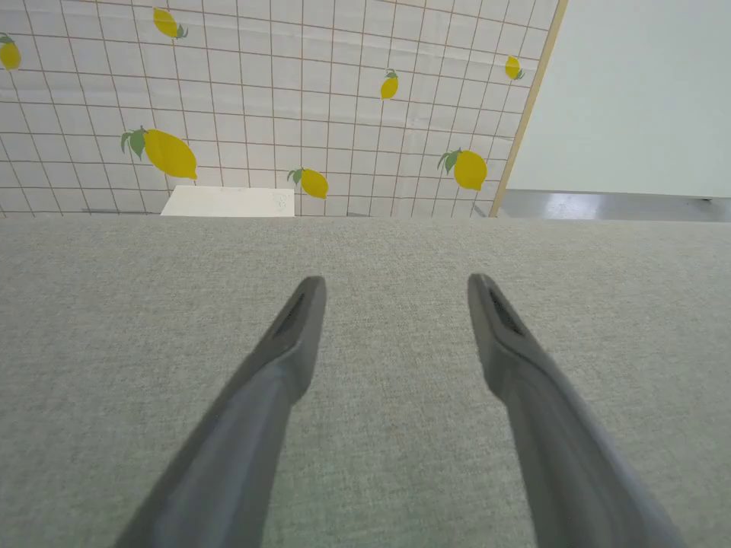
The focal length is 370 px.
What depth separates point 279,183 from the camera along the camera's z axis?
751 millimetres

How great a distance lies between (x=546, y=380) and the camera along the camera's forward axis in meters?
0.088

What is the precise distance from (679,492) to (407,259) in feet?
0.528

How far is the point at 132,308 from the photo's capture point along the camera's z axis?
0.180m

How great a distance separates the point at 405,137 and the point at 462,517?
27.90 inches

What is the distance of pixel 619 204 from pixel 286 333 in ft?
4.425

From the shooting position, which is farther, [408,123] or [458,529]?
[408,123]

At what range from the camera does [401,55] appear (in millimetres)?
637

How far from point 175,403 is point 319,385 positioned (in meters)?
0.053

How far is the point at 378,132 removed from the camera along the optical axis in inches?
28.22

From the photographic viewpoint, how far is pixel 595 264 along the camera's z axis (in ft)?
0.803

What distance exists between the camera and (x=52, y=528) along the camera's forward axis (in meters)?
0.107

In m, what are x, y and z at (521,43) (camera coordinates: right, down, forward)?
(0.287, -0.425, 0.652)

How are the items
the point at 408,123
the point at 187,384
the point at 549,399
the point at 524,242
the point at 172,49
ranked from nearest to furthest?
the point at 549,399 → the point at 187,384 → the point at 524,242 → the point at 172,49 → the point at 408,123

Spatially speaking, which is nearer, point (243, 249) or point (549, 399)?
point (549, 399)

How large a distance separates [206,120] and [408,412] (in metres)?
0.673

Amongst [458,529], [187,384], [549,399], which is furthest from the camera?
[187,384]

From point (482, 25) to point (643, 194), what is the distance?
909 mm

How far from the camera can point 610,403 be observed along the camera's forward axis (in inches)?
6.04

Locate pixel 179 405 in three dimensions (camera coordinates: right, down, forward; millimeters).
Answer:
(-68, 48, 141)

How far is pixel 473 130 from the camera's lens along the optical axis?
2.440ft

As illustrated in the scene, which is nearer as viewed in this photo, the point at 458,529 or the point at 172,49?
the point at 458,529

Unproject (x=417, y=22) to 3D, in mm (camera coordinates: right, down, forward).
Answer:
(88, -427, 609)
